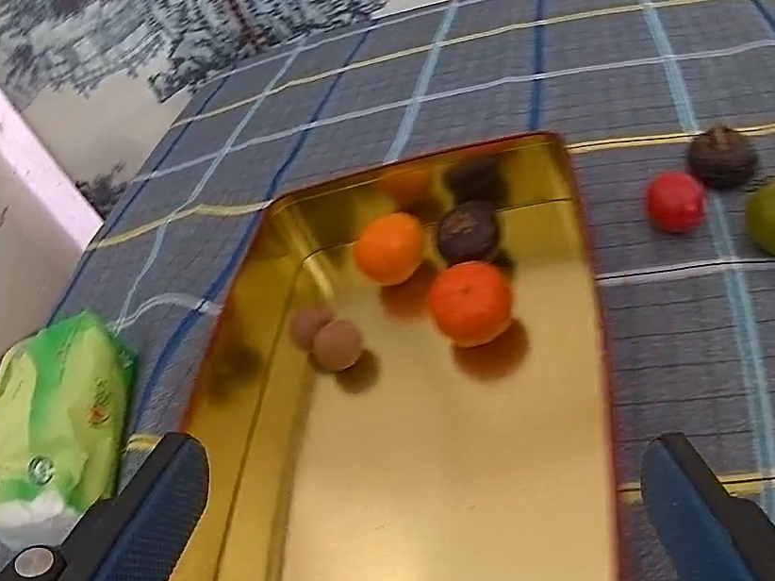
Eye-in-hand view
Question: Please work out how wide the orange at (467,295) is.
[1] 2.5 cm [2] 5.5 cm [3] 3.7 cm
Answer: 3

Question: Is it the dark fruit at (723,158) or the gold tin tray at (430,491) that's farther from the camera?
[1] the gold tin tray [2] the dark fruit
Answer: 2

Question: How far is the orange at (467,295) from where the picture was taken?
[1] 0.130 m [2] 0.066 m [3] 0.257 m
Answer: 3

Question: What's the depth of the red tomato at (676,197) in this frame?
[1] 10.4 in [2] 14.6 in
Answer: 1

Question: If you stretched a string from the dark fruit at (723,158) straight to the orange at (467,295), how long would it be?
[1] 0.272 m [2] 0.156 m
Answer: 2

